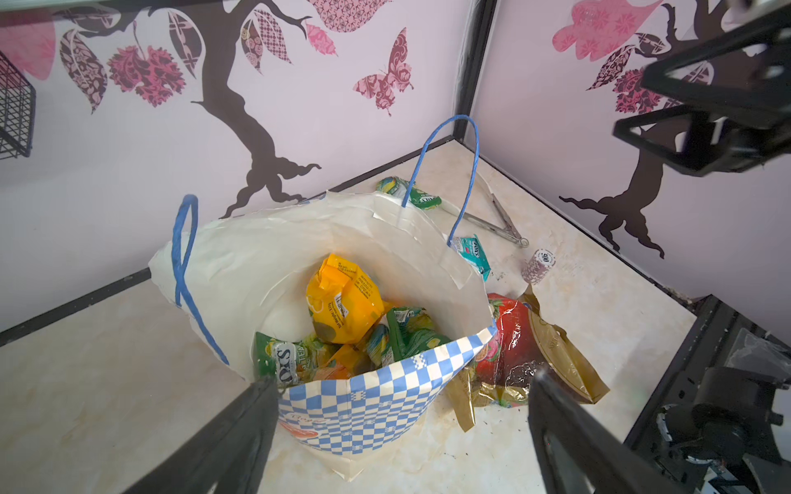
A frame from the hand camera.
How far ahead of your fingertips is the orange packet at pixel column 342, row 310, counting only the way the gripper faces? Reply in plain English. The approach-axis offset between the TCP and the orange packet at pixel column 342, row 310 is 10.7 inches.
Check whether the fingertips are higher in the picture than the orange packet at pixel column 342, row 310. No.
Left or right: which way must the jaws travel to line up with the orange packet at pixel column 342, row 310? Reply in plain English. Measured against the claw, the orange packet at pixel column 342, row 310 lies left.
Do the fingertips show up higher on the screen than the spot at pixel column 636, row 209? No.
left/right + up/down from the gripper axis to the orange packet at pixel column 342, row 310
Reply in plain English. To line the gripper up with the orange packet at pixel column 342, row 310 in its own frame, it should move 3.4 inches left and 7.9 inches down.
